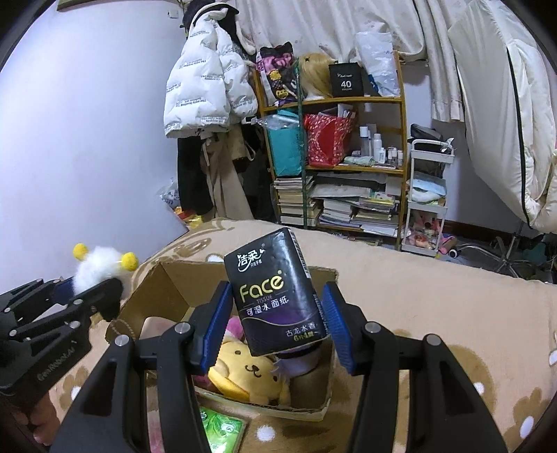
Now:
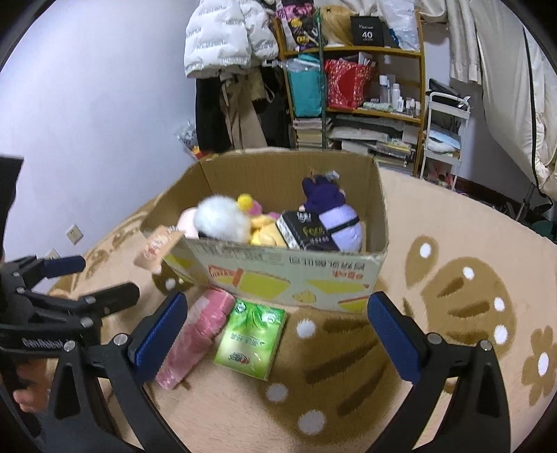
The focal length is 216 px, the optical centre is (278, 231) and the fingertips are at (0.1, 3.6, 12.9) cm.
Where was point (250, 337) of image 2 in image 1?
[211, 442]
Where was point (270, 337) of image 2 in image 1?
[229, 444]
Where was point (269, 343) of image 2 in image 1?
[228, 448]
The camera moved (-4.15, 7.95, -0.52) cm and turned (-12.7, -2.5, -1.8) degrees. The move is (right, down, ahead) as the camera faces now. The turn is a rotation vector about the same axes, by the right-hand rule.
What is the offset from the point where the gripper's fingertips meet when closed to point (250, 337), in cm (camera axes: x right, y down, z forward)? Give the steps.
Same point in image 1: (211, 442)
Lens distortion: too large to triangulate
Depth ≈ 18.2 cm
Right of the camera ≈ -2.6 cm
Down from the camera ≈ 9.9 cm
Offset = (right, down, depth) − fingertips = (-2.6, 9.9, 18.2) − (0.1, 3.6, 12.9) = (-2.7, 6.3, 5.3) cm
Is that point where the fingertips would close? no
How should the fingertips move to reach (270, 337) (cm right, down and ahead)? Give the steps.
Same point in image 1: (229, 444)
Lens distortion: too large to triangulate
Depth ≈ 18.2 cm
Right of the camera ≈ -0.7 cm
Down from the camera ≈ 9.8 cm
Offset = (right, down, depth) − fingertips = (-0.7, 9.8, 18.2) − (0.1, 3.6, 12.9) = (-0.8, 6.2, 5.3) cm
Is that point where the fingertips would close? no
